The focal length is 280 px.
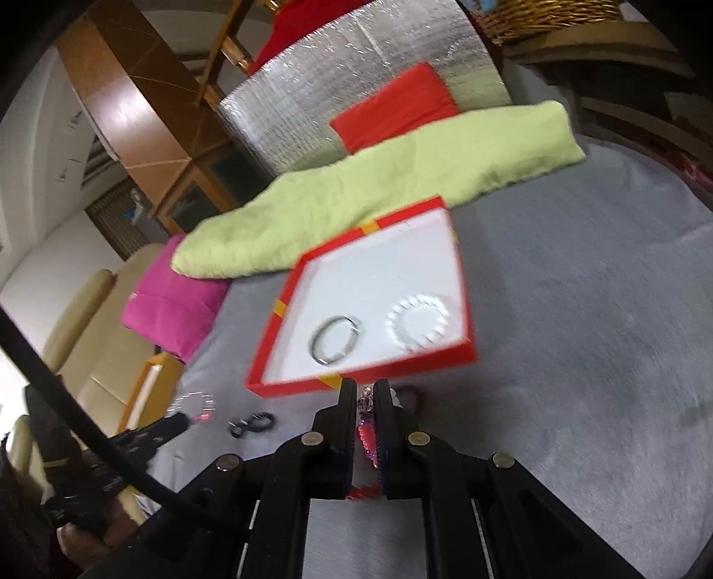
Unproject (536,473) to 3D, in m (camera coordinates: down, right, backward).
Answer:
(0.099, 0.109, -0.123)

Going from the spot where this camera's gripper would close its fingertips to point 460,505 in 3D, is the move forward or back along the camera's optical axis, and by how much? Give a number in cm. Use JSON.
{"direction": "back", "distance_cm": 8.3}

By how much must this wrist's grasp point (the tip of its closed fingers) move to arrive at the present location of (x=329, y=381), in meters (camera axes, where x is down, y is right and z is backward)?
(0.027, -0.031, -0.124)

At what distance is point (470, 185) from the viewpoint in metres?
0.351

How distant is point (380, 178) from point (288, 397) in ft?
1.218

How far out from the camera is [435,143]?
15.50 inches

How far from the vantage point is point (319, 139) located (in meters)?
0.879

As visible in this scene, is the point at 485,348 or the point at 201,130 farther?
the point at 201,130

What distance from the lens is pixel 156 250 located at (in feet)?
3.139

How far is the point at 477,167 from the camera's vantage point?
1.102ft

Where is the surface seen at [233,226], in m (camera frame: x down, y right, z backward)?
(-0.206, -0.300, -0.569)

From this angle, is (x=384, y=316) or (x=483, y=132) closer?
(x=384, y=316)

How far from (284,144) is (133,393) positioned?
1019 mm

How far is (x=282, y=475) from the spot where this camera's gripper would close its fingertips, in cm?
7.5

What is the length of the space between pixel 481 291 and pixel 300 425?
22.3 centimetres

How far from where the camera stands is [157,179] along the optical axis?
823mm

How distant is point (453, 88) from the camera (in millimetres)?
629

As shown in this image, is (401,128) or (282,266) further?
(401,128)

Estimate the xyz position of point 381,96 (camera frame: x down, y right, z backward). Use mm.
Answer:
(-702, 63, -677)

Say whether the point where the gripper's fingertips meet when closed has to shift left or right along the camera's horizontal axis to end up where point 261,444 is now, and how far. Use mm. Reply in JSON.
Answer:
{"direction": "left", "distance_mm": 112}

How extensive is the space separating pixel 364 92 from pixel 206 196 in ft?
2.338

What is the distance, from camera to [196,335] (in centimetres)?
56.8

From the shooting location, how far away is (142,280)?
648 mm

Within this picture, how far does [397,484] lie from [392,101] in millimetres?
943

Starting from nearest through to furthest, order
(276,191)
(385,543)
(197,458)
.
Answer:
(385,543) < (197,458) < (276,191)

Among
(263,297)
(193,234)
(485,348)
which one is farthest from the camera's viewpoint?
(193,234)

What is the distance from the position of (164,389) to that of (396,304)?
22.83 inches
